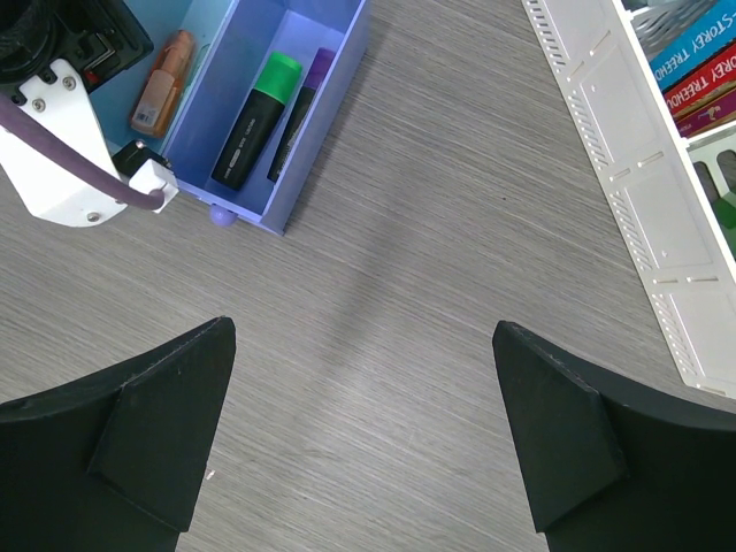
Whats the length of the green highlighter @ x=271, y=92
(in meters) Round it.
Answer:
Around 0.10 m long.
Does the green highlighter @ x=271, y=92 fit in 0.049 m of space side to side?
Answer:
yes
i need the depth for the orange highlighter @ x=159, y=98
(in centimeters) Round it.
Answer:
33 cm or so.
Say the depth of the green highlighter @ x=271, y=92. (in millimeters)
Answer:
It's about 328 mm away.
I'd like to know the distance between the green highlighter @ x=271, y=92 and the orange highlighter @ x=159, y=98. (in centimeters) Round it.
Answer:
Estimated: 9 cm.
